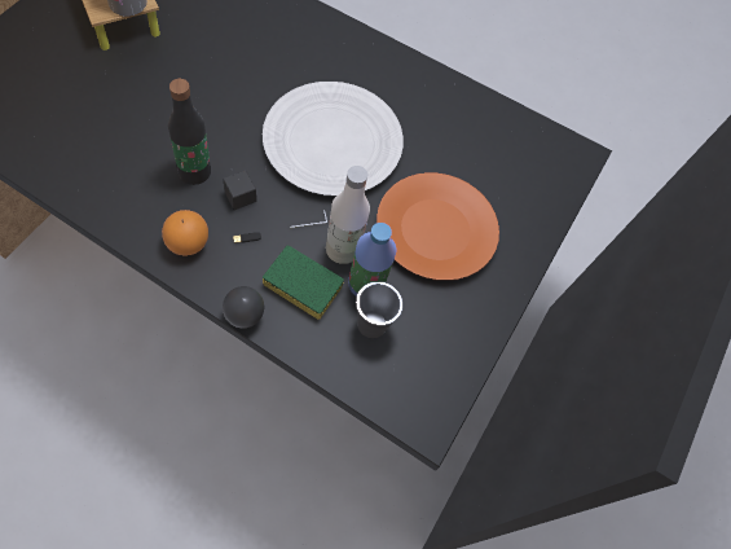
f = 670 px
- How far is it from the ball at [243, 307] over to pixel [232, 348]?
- ~73.9 cm
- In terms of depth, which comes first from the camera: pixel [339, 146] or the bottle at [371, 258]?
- That's the bottle at [371, 258].
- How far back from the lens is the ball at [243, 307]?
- Its depth is about 103.4 cm.
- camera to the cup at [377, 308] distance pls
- Roughly 111.6 cm.
